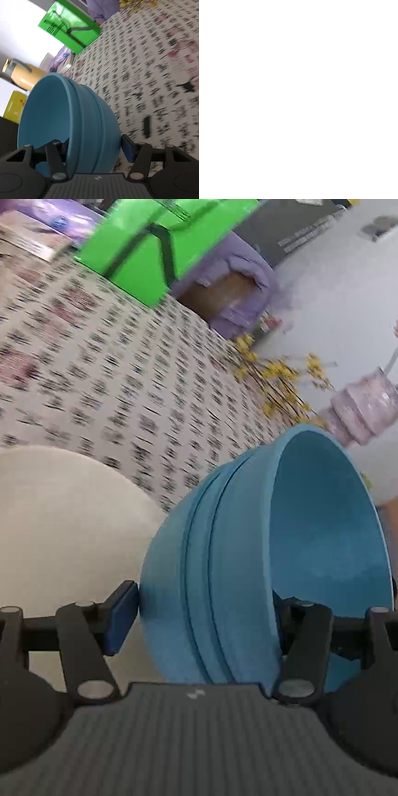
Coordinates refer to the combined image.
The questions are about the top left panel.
Point (150,21) sits 0.341 meters from the camera.
In the comparison between point (162,74) and the yellow kettle at pixel (27,76), the closer to the camera is point (162,74).
The real-world distance between the yellow kettle at pixel (27,76) and point (182,38) is approximately 0.661 meters.
Measured in 3D, the distance from point (182,103) to point (59,136) is 0.209 meters.
Point (88,110) and point (182,38) differ in depth, and the closer of them is point (88,110).
Comparing how far point (130,145) and point (59,136) are from the camera, the farther is point (59,136).
From point (150,21) to point (88,110) it is 0.385 meters.
